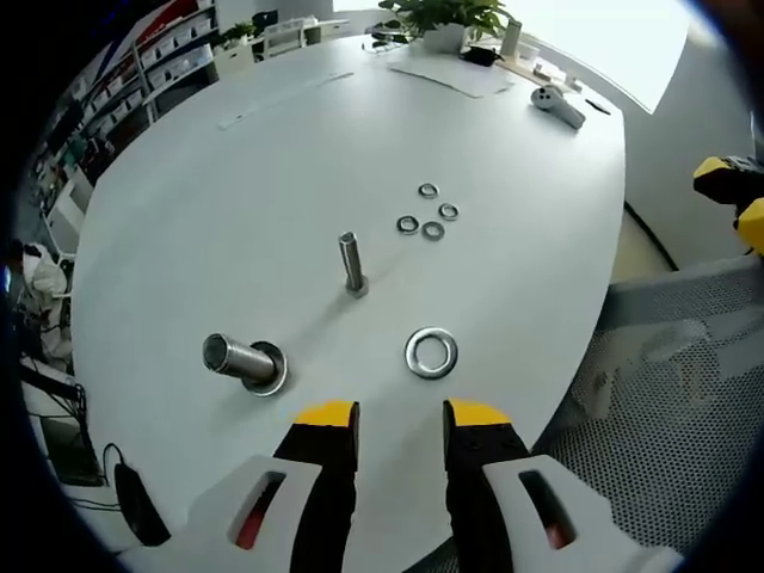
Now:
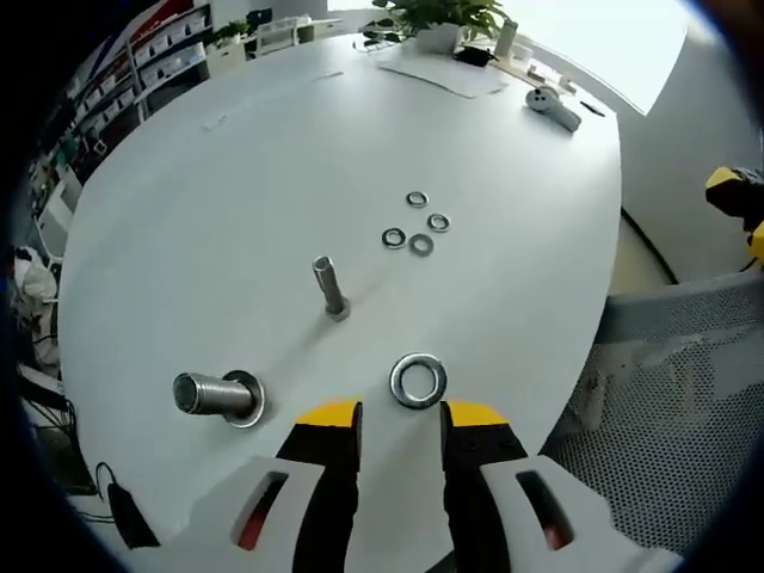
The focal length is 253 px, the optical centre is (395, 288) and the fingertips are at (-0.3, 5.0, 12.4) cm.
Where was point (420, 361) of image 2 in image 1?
[434, 334]
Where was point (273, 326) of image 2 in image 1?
[296, 302]
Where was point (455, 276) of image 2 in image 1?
[465, 260]
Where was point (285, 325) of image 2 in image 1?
[307, 301]
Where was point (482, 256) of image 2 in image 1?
[490, 243]
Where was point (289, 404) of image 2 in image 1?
[308, 376]
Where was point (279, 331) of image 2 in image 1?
[301, 306]
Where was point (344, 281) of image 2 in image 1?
[362, 262]
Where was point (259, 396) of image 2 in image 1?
[281, 366]
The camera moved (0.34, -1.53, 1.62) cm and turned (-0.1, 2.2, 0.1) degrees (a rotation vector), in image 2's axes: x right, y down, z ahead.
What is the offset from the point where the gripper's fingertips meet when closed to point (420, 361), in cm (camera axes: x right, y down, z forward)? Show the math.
In image 1: (434, 334)
Lens distortion: small
Corrected for the turn = (434, 334) rotated by (0.1, -2.2, -0.1) degrees = (424, 333)
Parallax in y = 333 - 361 = -28 px
Pixels from centre = 333 - 288 = 45 px
Depth = (focal length · move down - pixels from centre · move ahead) / parallax = (253 · (-1.53) - 45 · 1.62) / (-28) = (-387.09 - 72.9) / (-28) = -459.99 / (-28) = 16.4 cm
Right of the camera ≈ 1.7 cm
Down from the camera ≈ 4.9 cm
Offset = (right, down, depth) - fingertips = (1.7, 4.9, 16.4) - (-0.3, 5.0, 12.4) = (2.0, -0.1, 4.0) cm
Would the fingertips close on that exact spot? no
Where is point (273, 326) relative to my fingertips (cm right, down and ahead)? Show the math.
In image 1: (296, 302)
Lens distortion: too large to triangulate
Depth ≈ 16.3 cm
Right of the camera ≈ -8.6 cm
Down from the camera ≈ 2.7 cm
Offset = (right, down, depth) - fingertips = (-8.6, 2.7, 16.3) - (-0.3, 5.0, 12.4) = (-8.3, -2.3, 3.9) cm
Would the fingertips close on that exact spot? no
